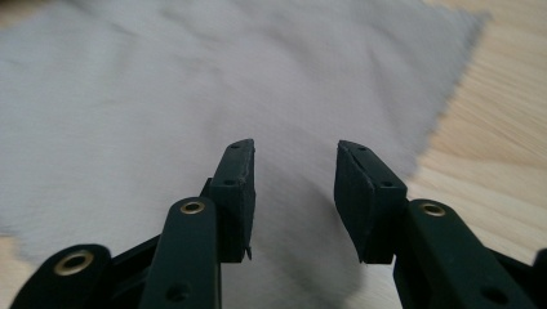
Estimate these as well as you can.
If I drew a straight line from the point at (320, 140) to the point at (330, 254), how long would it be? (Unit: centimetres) 5.1
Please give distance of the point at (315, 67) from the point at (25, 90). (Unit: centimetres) 15.6
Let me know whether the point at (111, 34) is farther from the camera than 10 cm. yes
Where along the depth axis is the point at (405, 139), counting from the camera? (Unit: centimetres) 13.1
